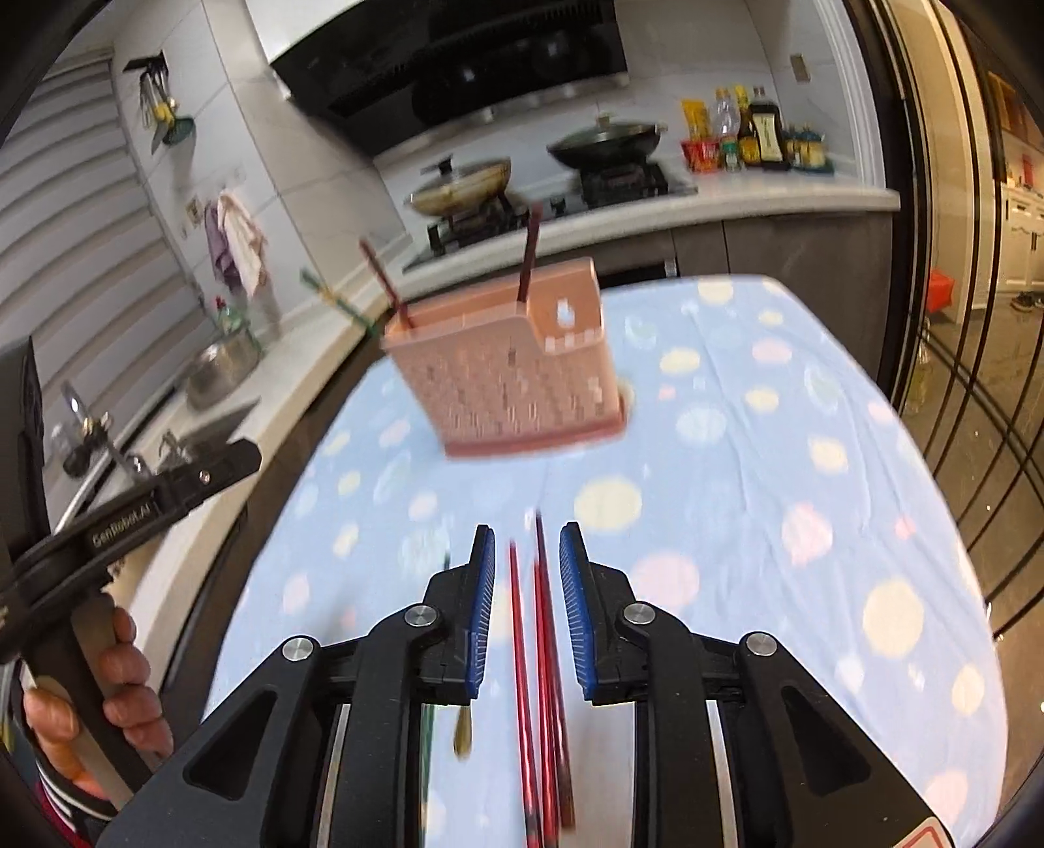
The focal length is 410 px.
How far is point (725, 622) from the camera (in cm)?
21.1
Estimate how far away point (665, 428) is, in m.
0.350
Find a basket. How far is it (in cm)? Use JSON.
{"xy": [506, 375], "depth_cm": 32.8}
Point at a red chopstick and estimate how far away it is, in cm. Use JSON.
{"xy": [393, 299], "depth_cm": 35.6}
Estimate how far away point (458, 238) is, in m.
1.005
